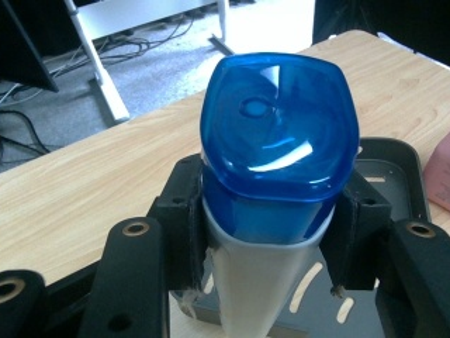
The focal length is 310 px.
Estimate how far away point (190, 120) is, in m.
0.460
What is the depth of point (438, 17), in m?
1.101
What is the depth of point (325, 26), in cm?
142.2
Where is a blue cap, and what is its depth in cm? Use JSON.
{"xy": [280, 124], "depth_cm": 7.5}
